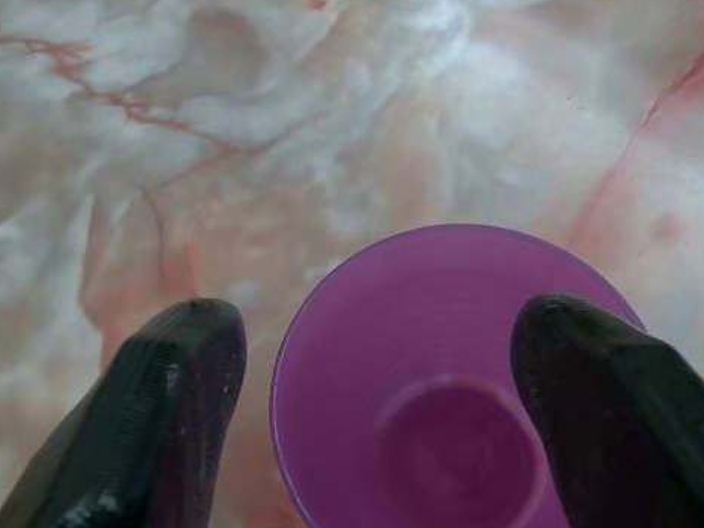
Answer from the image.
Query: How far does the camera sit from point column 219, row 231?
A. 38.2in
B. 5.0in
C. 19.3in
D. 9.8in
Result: D. 9.8in
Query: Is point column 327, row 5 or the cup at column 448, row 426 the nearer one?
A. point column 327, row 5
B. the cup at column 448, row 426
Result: B. the cup at column 448, row 426
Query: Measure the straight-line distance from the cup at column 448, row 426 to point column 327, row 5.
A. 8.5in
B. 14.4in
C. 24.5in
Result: A. 8.5in
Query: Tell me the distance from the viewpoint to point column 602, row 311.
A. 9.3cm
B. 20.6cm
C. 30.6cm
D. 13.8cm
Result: A. 9.3cm
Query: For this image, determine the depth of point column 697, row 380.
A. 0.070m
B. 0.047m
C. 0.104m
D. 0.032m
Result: A. 0.070m
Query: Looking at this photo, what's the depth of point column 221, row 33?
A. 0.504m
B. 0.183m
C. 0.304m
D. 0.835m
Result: C. 0.304m
